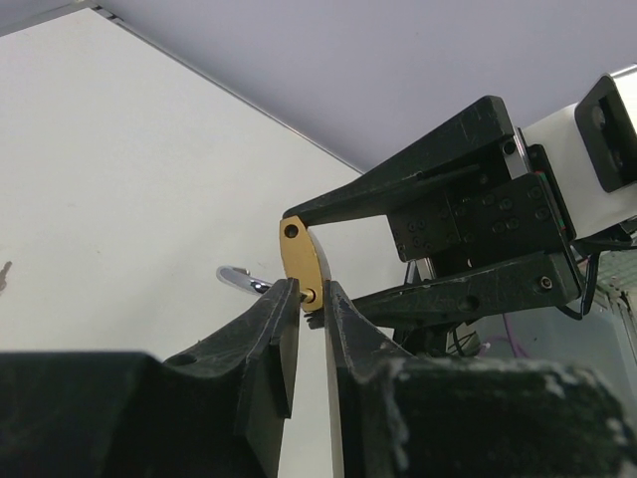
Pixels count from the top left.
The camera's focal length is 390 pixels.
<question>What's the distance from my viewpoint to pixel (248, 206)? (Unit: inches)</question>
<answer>22.7 inches.</answer>
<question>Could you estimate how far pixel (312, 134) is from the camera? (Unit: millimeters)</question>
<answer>785 millimeters.</answer>
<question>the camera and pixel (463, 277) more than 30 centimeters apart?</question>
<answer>No.</answer>
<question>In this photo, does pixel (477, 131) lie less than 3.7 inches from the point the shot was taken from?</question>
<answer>No.</answer>
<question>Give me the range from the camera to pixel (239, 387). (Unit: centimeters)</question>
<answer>5.5 centimeters.</answer>
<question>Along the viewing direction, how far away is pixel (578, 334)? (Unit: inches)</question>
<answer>29.6 inches.</answer>
